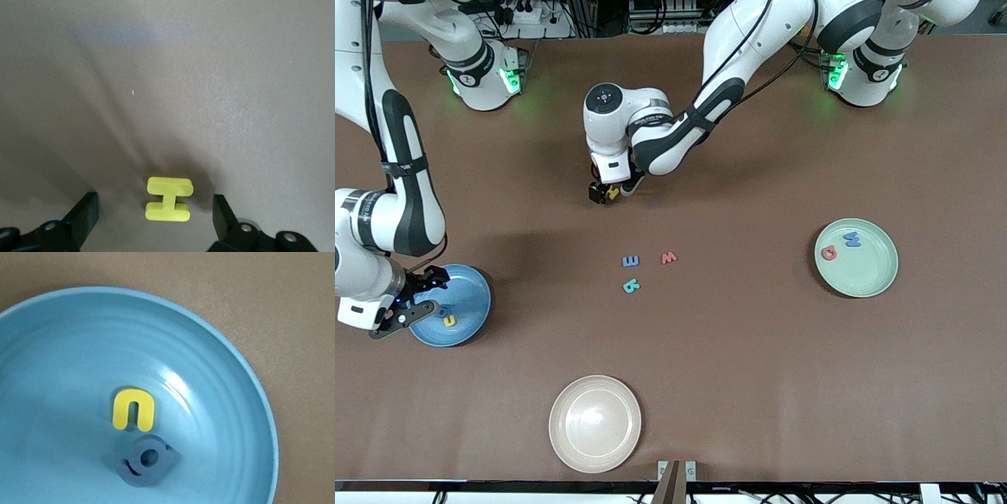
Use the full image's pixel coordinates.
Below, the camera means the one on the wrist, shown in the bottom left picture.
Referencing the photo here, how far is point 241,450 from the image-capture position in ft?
0.71

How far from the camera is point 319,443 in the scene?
9.11 inches

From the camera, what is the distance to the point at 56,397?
20.9 cm

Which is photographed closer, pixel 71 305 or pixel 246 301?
pixel 71 305

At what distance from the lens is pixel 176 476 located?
22.1cm

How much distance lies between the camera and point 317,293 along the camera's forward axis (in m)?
0.22

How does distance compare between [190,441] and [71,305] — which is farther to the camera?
[190,441]

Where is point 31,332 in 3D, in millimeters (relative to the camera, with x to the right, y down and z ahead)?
(-72, -24, 196)

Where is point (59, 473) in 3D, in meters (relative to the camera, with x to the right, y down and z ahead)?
(-0.065, 0.058, 0.215)

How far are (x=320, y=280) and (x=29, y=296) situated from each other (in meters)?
0.16

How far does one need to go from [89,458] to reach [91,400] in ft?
0.12

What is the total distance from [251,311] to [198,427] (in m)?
0.07

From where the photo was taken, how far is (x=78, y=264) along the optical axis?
0.21 metres

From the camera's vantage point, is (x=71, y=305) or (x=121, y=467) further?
(x=121, y=467)

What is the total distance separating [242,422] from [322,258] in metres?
0.10

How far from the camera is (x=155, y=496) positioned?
22.2 centimetres

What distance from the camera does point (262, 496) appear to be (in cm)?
20.9

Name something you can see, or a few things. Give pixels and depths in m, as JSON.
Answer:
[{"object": "blue letter", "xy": [147, 460], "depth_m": 0.216}, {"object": "yellow letter", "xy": [134, 395], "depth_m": 0.208}]
